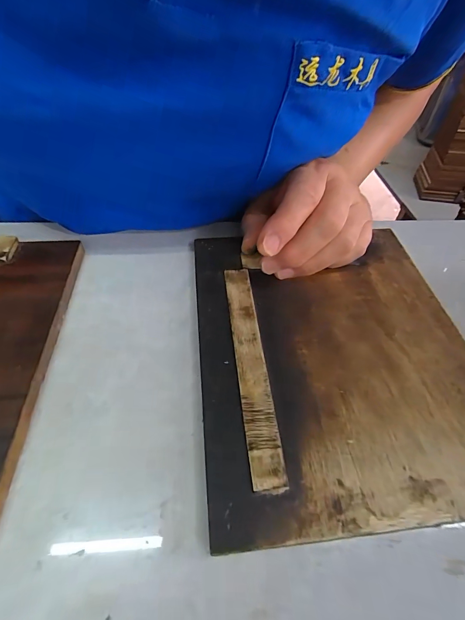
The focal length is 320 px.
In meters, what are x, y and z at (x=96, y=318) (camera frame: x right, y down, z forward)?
(-0.089, 0.005, 0.210)

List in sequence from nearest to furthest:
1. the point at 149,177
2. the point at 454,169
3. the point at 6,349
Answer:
the point at 6,349 → the point at 149,177 → the point at 454,169

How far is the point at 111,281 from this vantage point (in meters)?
0.23

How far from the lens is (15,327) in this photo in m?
0.19

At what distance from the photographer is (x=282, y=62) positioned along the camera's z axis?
15.9 centimetres

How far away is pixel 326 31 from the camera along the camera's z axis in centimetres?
15.5

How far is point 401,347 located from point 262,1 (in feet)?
0.61

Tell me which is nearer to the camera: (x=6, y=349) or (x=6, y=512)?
(x=6, y=512)

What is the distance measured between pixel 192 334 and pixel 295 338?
0.209 feet

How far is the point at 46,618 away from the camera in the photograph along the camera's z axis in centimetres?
12.1

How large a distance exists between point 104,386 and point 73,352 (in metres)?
0.03

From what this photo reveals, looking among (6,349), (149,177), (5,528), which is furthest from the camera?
(149,177)

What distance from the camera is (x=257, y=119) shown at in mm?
179

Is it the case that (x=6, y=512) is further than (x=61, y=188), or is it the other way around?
(x=61, y=188)

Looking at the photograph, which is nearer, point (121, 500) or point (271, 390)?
point (121, 500)

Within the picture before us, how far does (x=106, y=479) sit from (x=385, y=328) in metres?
0.17

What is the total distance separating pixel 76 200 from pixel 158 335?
0.12m

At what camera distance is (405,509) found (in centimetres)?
14.0

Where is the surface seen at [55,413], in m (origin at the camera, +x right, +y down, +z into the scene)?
(-0.094, 0.055, 0.170)

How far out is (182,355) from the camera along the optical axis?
193mm

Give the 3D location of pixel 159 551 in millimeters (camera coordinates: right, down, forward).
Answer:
(-31, 101, 135)

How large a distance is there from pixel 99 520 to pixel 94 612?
0.03m

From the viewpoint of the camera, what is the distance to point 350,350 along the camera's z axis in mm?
188
